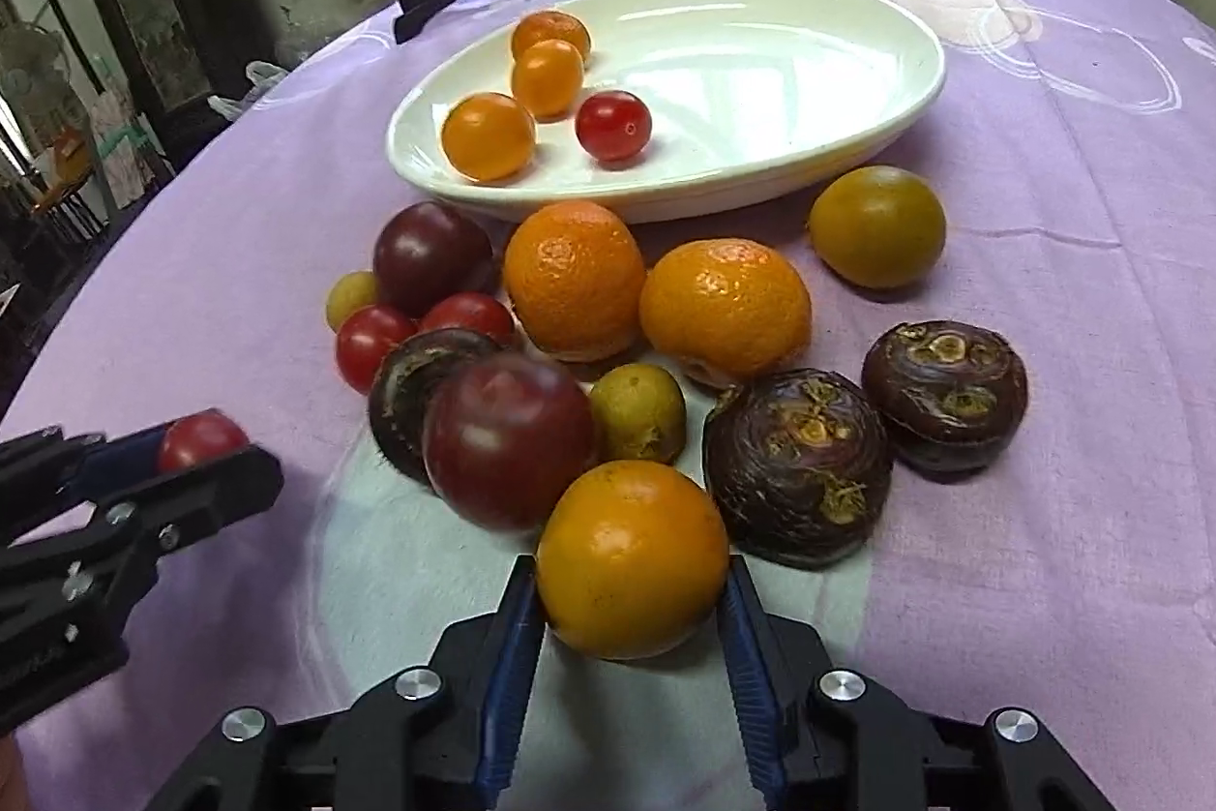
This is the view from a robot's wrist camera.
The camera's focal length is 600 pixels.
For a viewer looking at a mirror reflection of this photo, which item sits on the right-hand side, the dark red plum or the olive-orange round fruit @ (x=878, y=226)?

The dark red plum.

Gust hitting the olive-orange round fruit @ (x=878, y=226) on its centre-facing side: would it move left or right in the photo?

Right.

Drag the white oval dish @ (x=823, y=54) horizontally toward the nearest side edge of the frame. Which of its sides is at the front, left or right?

Right.

